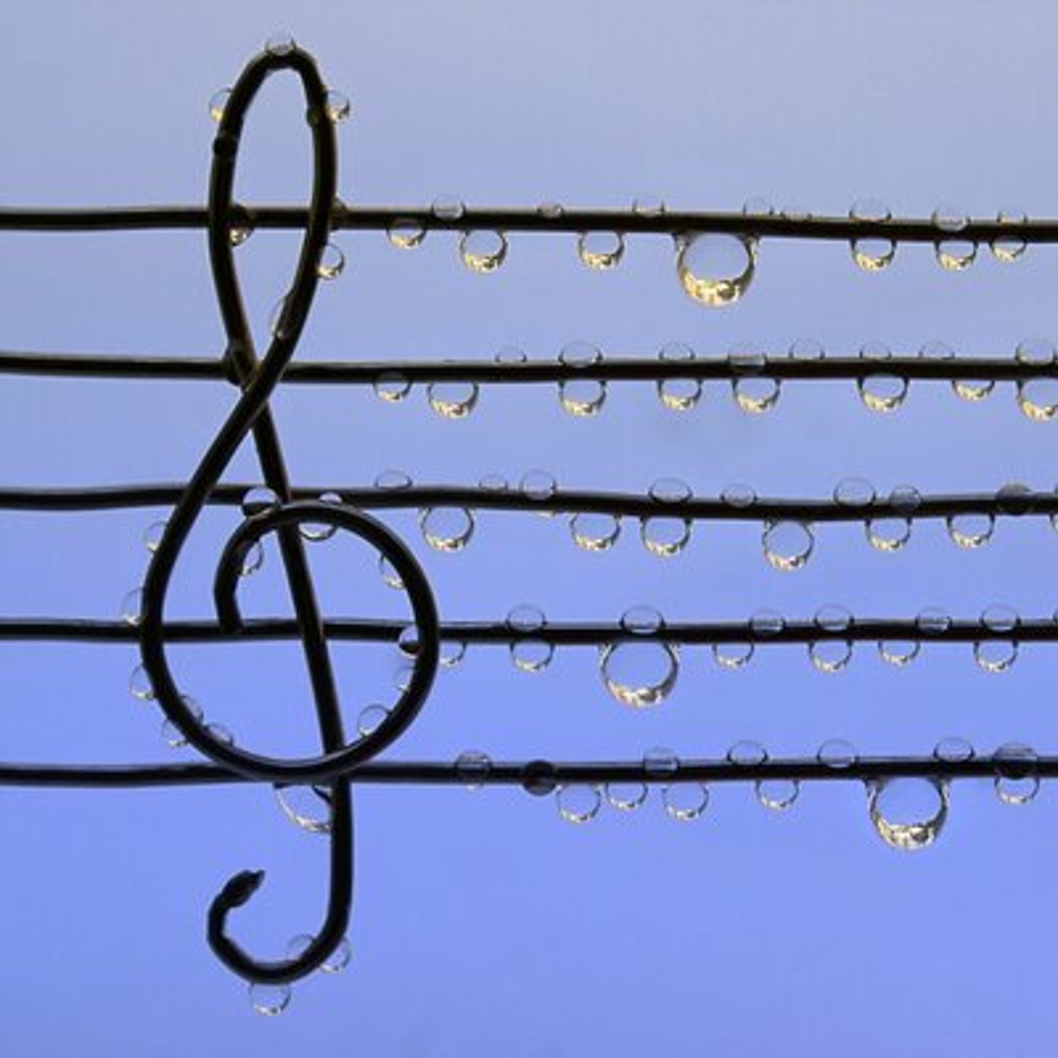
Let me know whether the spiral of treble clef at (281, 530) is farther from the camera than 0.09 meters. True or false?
true
